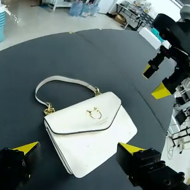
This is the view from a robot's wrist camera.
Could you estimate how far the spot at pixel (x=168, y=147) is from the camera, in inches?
Around 65.2 in.
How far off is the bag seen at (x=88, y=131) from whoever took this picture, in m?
0.210 m from the camera.
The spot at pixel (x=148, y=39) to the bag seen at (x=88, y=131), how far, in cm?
It's about 150.1 cm.
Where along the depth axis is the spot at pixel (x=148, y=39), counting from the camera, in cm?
The spot at pixel (x=148, y=39) sits about 123.0 cm away.
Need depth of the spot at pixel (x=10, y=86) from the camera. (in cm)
It's 23.3 cm away.
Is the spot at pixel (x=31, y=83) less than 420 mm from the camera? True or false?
True.
